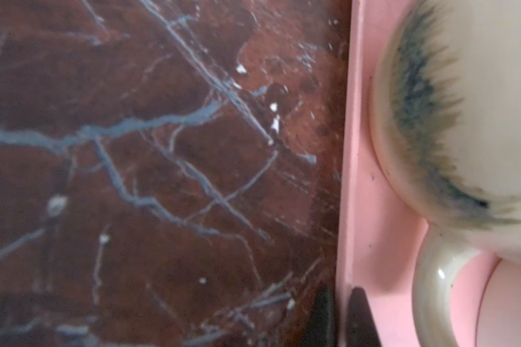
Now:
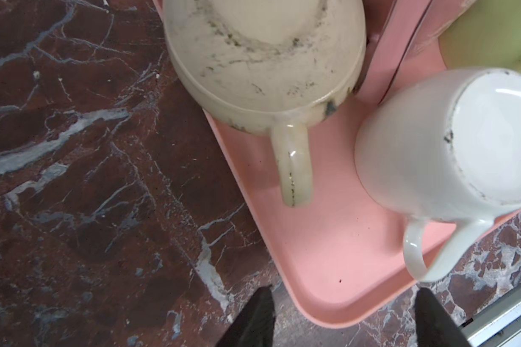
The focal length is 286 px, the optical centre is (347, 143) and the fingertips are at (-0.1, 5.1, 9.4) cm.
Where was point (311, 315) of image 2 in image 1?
out of view
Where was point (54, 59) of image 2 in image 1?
[124, 190]
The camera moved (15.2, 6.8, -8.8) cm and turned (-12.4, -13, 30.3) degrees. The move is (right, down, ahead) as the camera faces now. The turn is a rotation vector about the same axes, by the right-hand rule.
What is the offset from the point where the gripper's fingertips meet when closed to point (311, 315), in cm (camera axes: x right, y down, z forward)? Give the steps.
Match in image 1: out of view, so can't triangulate
Estimated depth ~ 18.1 cm
Right of the camera ~ -2.3 cm
Down from the camera ~ 10.2 cm
Offset = (right, down, depth) - fingertips = (-2.3, 10.2, 18.1) - (-0.1, 5.1, 9.4) = (-2.2, 5.1, 8.7) cm
If I closed now, would that point be between the fingertips? no
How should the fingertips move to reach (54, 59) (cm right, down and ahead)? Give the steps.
Match in image 1: (124, 190)
Lens distortion: small
Corrected for the turn = (124, 190) rotated by (12.4, 13, -30.3) degrees = (248, 202)
Parallax in x = 248 - 54 = 194 px
Pixels from centre = 248 - 347 = -99 px
Depth = (focal length * move right - pixels from centre * move ahead) / parallax = (286 * 15.2 - (-99) * (-8.8)) / 194 = (4347.2 - 871.2) / 194 = 3476 / 194 = 17.9 cm
Right of the camera ~ -18.4 cm
Down from the camera ~ -4.9 cm
Offset = (right, down, depth) - fingertips = (-18.4, -4.9, 17.9) - (-0.1, 5.1, 9.4) = (-18.3, -10.0, 8.5) cm
If I closed now, would that point be between the fingertips? no
